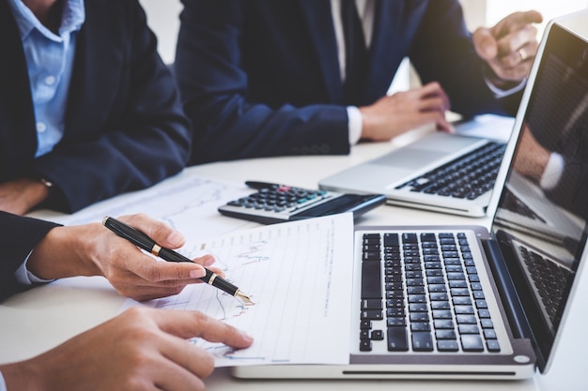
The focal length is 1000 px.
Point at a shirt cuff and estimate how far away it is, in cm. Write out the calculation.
Position in the image: (504, 92)
Edge pixels: (489, 88), (524, 86)
Span in the image = sqrt((524 - 489)**2 + (88 - 86)**2) = 35 px
True span ~ 5.3 cm
Distance = focal length * true span / span in the image = 1000 * 5.3 / 35 = 151.4 cm
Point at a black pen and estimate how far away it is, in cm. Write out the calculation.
Position in the image: (168, 255)
Edge pixels: (102, 219), (253, 302)
Span in the image = sqrt((253 - 102)**2 + (302 - 219)**2) = 172 px
True span ~ 15.3 cm
Distance = focal length * true span / span in the image = 1000 * 15.3 / 172 = 89.0 cm
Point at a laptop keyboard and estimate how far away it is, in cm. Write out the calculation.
Position in the image: (423, 294)
Edge pixels: (363, 253), (500, 349)
Span in the image = sqrt((500 - 363)**2 + (349 - 253)**2) = 167 px
True span ~ 14.0 cm
Distance = focal length * true span / span in the image = 1000 * 14.0 / 167 = 83.8 cm
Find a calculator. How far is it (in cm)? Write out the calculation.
Position in the image: (297, 203)
Edge pixels: (218, 209), (385, 200)
Span in the image = sqrt((385 - 218)**2 + (209 - 200)**2) = 167 px
True span ~ 18.2 cm
Distance = focal length * true span / span in the image = 1000 * 18.2 / 167 = 109.0 cm
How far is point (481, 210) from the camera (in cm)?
107.5
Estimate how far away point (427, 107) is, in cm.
150.3
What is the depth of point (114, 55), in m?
1.28
